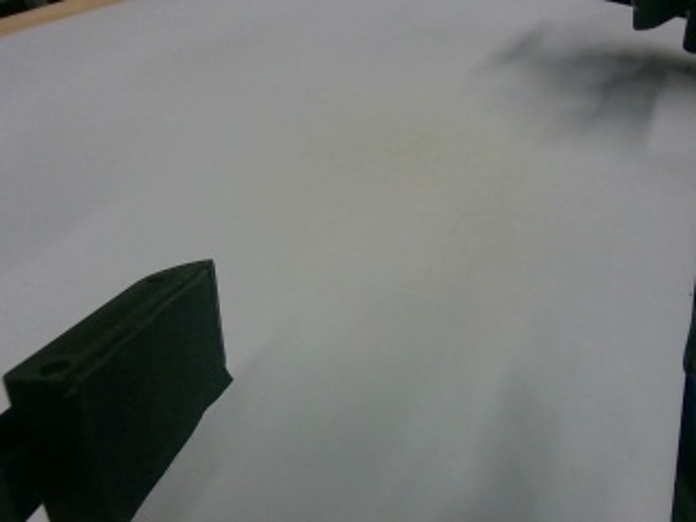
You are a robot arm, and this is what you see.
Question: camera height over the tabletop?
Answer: 6 inches

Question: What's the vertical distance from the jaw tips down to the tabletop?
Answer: 3 inches

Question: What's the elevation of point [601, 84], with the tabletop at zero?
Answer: 0 inches

